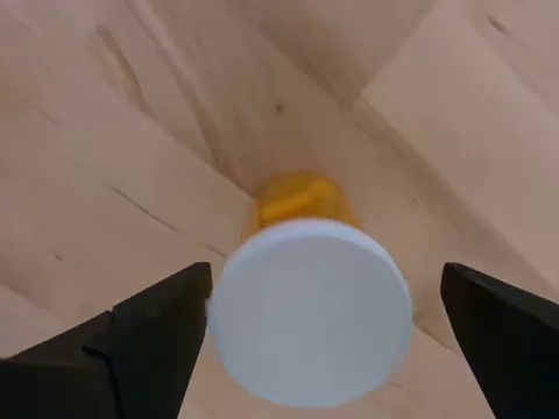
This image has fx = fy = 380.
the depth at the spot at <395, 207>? 13.9 centimeters or so.
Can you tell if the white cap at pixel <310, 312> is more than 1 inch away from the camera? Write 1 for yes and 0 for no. 1
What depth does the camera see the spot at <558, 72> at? I'd say 12.2 centimeters.
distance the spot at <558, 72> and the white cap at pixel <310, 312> ~12.0 centimeters
